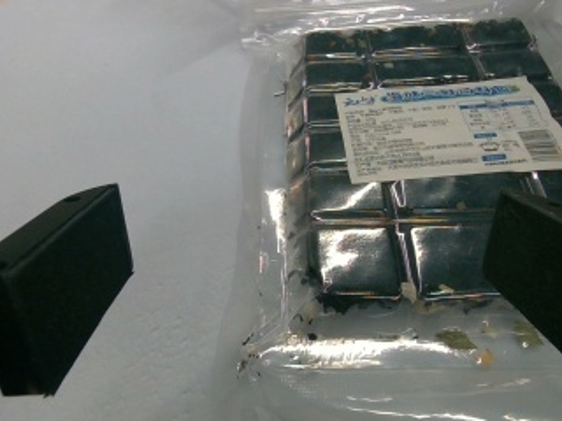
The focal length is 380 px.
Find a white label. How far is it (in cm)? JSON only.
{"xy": [459, 127], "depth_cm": 16.5}
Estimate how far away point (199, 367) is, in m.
0.136
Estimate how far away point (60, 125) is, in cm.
22.0
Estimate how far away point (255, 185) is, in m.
0.183
